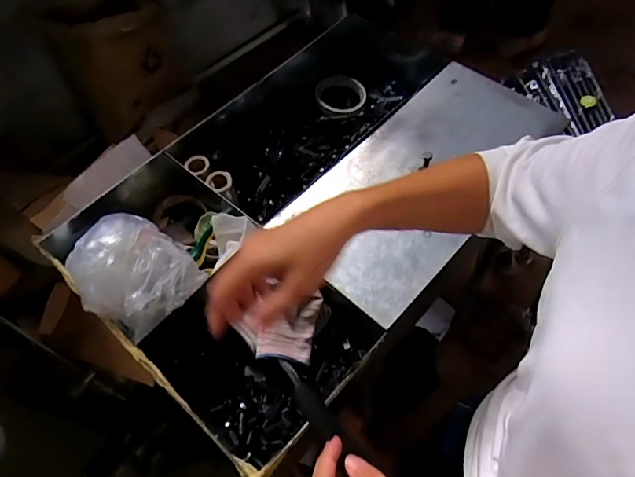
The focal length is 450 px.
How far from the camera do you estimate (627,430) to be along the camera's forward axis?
0.212m

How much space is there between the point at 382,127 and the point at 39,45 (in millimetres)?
1421

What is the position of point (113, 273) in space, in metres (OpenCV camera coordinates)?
(-0.209, 0.037, 0.474)

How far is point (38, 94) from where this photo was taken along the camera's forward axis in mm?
1573

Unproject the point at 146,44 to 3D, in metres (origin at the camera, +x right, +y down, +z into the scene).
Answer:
(-0.594, -0.679, 1.616)

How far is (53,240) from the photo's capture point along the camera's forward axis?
635 millimetres

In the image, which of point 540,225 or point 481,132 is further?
point 481,132

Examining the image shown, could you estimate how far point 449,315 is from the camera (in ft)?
4.856

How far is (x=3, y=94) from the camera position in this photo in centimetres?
150.5

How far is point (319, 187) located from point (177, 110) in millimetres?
1496

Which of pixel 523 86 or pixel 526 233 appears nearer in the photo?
pixel 526 233

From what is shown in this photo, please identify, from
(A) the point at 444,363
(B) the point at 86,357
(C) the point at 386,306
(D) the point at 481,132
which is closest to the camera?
(C) the point at 386,306

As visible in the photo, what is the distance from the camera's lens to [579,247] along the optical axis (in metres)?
0.274

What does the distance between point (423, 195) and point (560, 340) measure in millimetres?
152

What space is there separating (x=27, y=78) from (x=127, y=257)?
140.9 centimetres

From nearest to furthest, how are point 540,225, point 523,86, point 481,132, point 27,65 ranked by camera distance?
point 540,225 → point 481,132 → point 523,86 → point 27,65

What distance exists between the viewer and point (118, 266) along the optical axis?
47.4 cm

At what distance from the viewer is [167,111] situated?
183.9 centimetres

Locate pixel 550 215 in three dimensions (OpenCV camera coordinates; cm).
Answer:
(17.3, -1.7, 32.3)

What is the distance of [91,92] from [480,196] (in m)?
1.545

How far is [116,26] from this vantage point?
1482 mm

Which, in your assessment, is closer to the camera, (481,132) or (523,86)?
(481,132)

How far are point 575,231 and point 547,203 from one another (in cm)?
5.2
